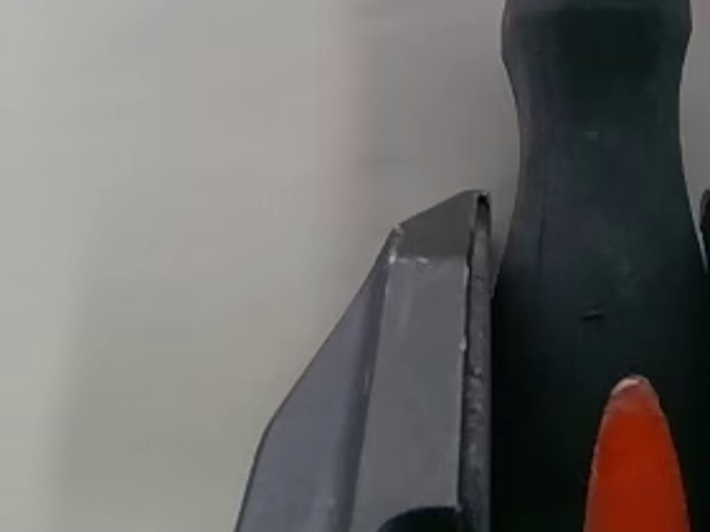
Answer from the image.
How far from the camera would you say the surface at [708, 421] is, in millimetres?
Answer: 81 millimetres
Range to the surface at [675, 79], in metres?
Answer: 0.091 metres
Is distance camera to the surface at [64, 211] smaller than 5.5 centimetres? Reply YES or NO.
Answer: NO
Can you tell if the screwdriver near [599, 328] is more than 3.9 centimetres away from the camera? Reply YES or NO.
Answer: YES
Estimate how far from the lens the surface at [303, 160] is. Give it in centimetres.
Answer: 10.6 centimetres
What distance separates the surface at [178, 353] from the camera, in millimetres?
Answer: 102 millimetres
